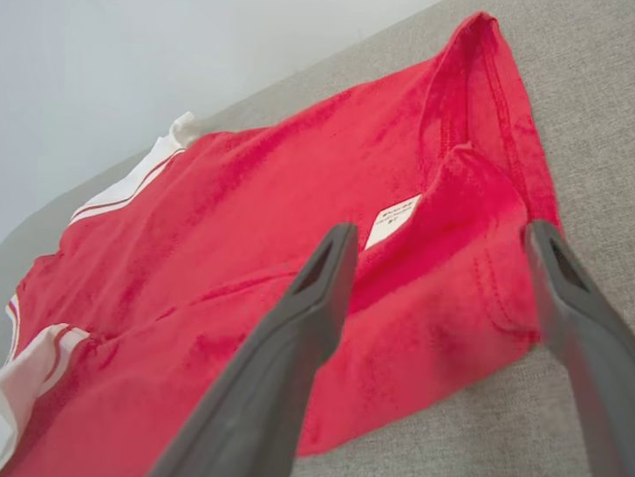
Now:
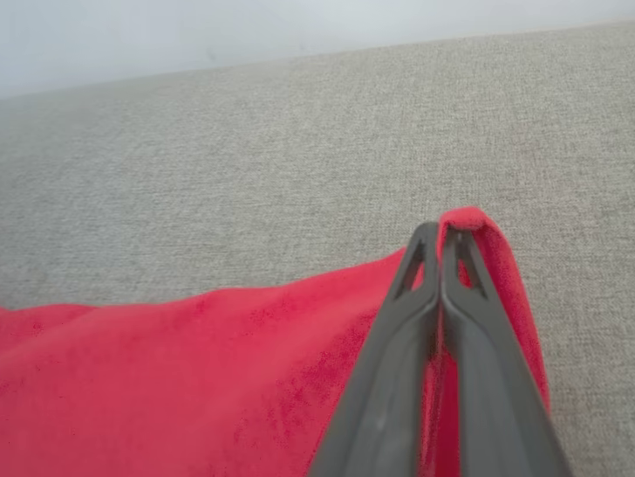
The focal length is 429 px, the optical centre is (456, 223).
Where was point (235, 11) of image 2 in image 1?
[307, 28]
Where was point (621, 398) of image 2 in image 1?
[617, 136]
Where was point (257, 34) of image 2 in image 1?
[327, 41]
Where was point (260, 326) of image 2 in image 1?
[389, 172]
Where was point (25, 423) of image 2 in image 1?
[271, 255]
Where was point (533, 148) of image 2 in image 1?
[543, 27]
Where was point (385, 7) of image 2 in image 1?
out of view
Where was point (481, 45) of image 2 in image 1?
out of view
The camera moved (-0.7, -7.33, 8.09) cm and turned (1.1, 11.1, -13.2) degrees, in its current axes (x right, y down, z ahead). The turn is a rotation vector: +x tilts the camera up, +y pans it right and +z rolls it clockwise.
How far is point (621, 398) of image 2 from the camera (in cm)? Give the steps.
In image 1: (617, 136)
Lens distortion: small
Without the rotation = (617, 136) rotated by (-1.1, -11.1, 13.2) degrees = (541, 177)
Shift in y = 177 − 398 = -221 px
Pixels from centre = 177 − 223 = -46 px
Depth = (focal length × move down − pixels from centre × move ahead) / shift = (429 × (-7.33) − (-46) × 8.09) / (-221) = (-3144.57 − (-372.14)) / (-221) = -2772.43 / (-221) = 12.5 cm
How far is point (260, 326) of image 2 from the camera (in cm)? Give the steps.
In image 1: (389, 172)
Lens distortion: small
Without the rotation = (389, 172) rotated by (-1.1, -11.1, 13.2) degrees = (315, 154)
Shift in y = 154 − 326 = -172 px
Pixels from centre = 154 − 223 = -69 px
Depth = (focal length × move down − pixels from centre × move ahead) / shift = (429 × (-7.33) − (-69) × 8.09) / (-172) = (-3144.57 − (-558.21)) / (-172) = -2586.36 / (-172) = 15.0 cm
